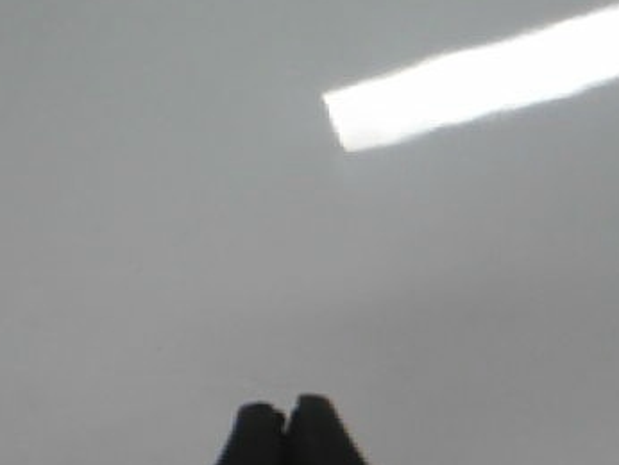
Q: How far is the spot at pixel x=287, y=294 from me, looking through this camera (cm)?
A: Close to 23.5 cm.
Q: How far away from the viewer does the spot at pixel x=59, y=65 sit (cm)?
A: Looks like 26.7 cm.
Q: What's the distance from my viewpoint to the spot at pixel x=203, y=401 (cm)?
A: Roughly 23.6 cm.
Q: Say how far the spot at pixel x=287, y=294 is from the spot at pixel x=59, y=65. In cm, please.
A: About 10.3 cm.
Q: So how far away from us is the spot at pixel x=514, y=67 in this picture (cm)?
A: The depth is 23.1 cm.
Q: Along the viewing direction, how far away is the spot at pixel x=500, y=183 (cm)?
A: Close to 22.6 cm.
